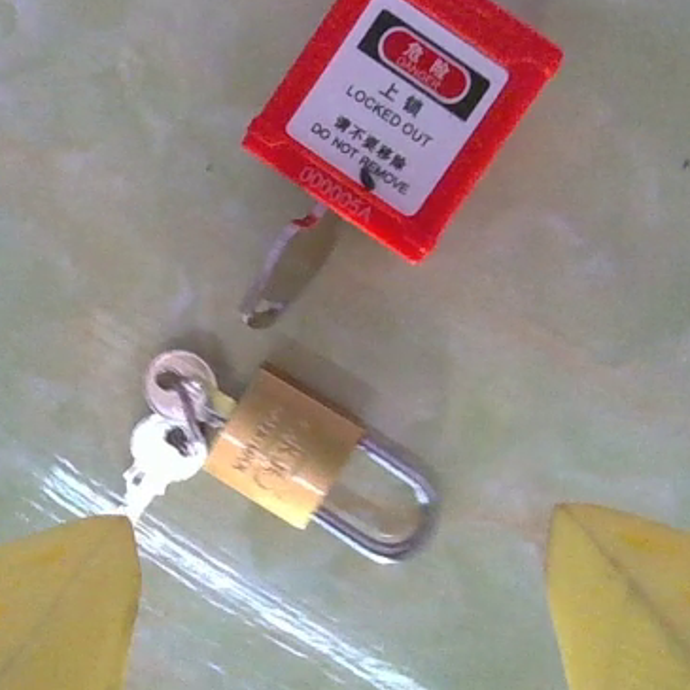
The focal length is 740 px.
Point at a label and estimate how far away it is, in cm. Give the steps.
Location: (405, 93)
Edges: (347, 175), (445, 31)
Apparent span = √((445 − 347)² + (175 − 31)²) = 174 px
Physical span ≈ 3.0 cm
Depth = focal length × physical span / apparent span = 740 × 3.0 / 174 = 12.8 cm
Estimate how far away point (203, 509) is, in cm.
15.7
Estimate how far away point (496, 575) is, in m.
0.15
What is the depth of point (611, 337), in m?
0.15
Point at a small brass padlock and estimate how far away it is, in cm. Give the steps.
Location: (282, 445)
Edges: (151, 364), (426, 538)
Apparent span = √((426 − 151)² + (538 − 364)²) = 325 px
Physical span ≈ 6.9 cm
Depth = focal length × physical span / apparent span = 740 × 6.9 / 325 = 15.7 cm
